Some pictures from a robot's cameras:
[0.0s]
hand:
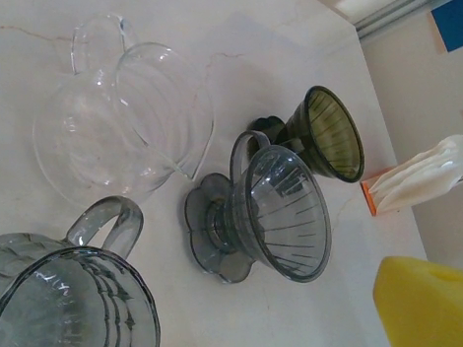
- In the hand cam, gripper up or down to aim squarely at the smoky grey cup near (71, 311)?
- Down
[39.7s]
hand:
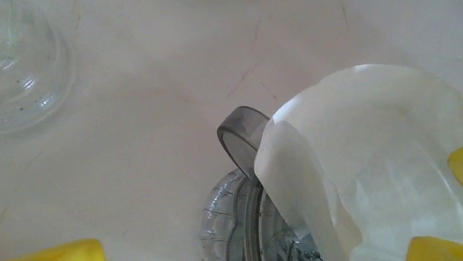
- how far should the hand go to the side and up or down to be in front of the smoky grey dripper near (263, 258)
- Right: 0.002 metres / down: 0.012 metres
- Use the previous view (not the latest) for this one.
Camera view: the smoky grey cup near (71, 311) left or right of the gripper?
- Left
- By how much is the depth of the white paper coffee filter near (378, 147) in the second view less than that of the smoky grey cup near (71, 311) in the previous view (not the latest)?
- 0.094 metres
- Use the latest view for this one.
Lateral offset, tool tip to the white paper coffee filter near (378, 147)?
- Right: 0.052 metres
